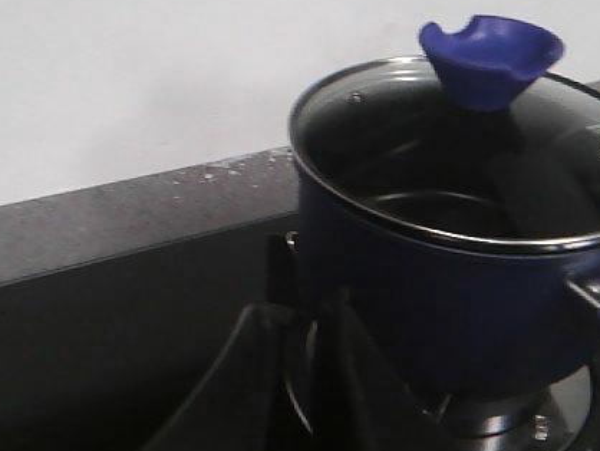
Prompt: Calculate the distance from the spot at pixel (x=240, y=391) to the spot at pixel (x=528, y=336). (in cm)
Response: 22.4 cm.

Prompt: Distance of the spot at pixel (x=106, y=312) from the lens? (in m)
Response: 0.439 m.

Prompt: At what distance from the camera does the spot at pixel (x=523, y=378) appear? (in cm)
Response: 30.4 cm.

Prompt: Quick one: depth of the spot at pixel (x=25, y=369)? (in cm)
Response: 40.3 cm.

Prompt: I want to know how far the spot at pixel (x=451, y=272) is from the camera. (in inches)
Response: 10.5 in.

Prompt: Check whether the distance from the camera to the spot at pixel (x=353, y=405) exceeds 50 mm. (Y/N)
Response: Y.

